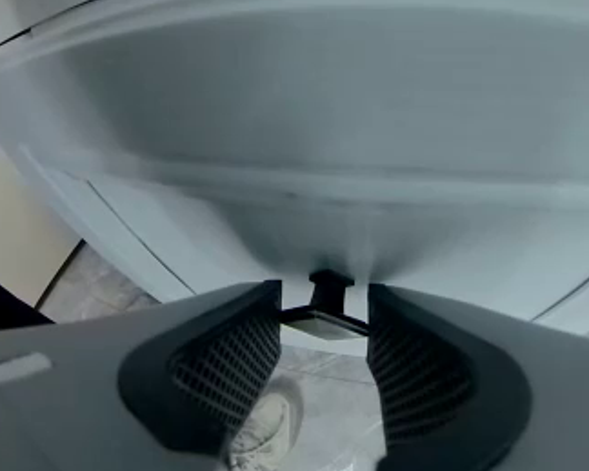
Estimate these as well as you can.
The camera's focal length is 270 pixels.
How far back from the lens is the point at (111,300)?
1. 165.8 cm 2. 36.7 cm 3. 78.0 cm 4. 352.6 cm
3.
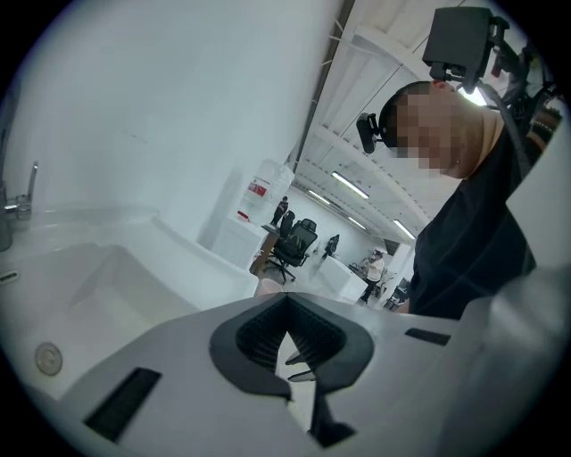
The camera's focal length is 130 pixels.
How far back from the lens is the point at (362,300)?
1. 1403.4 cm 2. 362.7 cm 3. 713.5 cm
2.
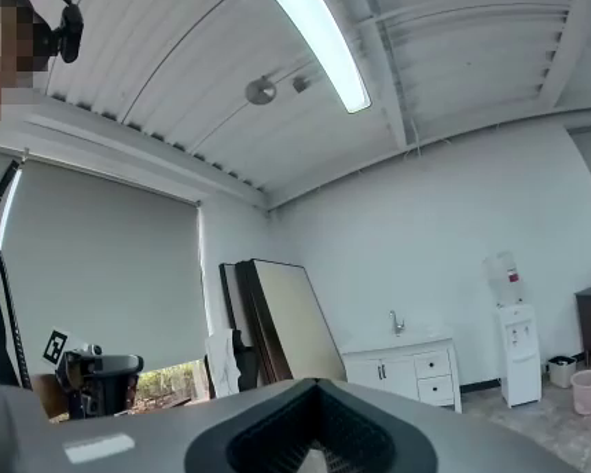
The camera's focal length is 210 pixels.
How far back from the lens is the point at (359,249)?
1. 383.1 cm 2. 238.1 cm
2.
